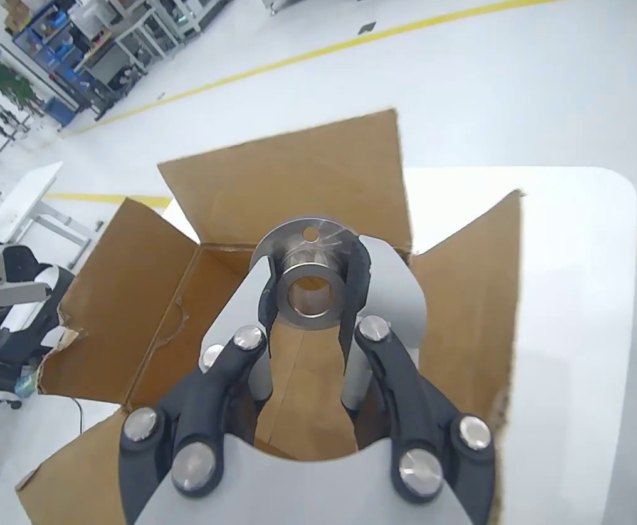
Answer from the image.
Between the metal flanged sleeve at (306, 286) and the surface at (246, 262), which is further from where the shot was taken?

the surface at (246, 262)

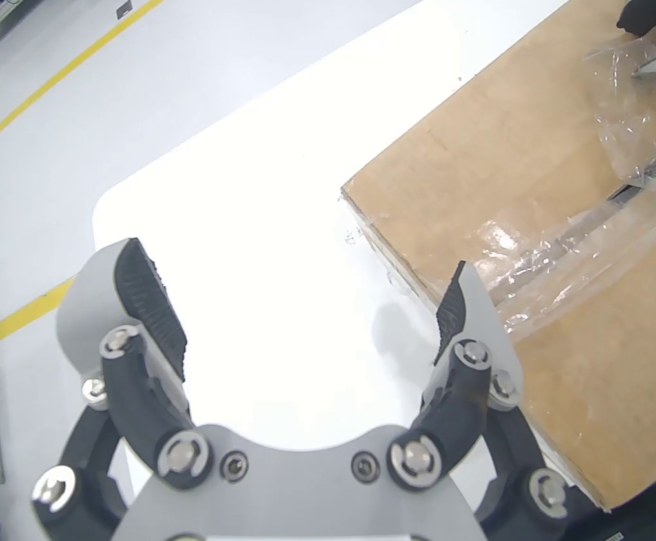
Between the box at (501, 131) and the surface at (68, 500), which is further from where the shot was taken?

the box at (501, 131)

